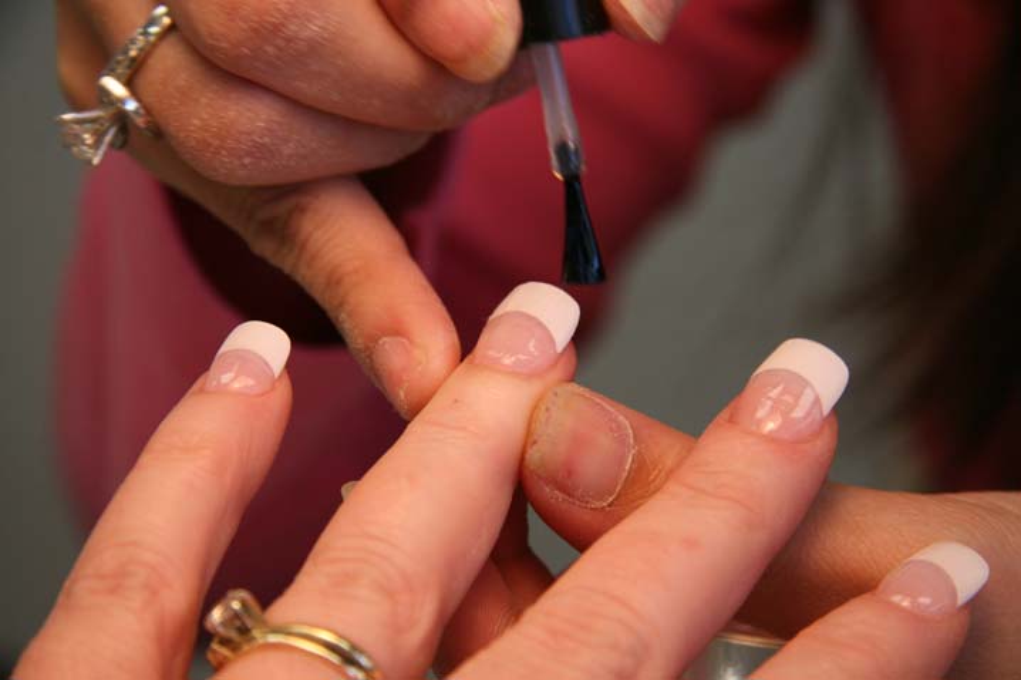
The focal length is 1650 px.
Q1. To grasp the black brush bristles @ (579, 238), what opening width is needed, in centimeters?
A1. 0.4 centimeters.

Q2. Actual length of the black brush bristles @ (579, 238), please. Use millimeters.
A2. 14 millimeters.

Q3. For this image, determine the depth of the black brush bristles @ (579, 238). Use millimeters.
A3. 212 millimeters.

